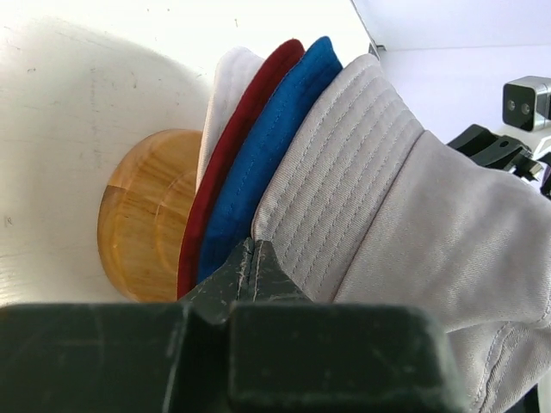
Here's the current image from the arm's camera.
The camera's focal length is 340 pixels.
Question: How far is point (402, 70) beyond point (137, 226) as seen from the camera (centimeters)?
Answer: 62.2 centimetres

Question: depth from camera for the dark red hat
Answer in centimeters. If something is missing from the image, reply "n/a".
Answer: 14.4 centimetres

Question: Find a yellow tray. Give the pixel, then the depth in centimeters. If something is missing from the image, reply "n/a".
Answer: n/a

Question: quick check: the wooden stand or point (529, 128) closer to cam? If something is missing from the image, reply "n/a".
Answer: the wooden stand

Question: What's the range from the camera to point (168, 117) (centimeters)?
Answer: 27.3 centimetres

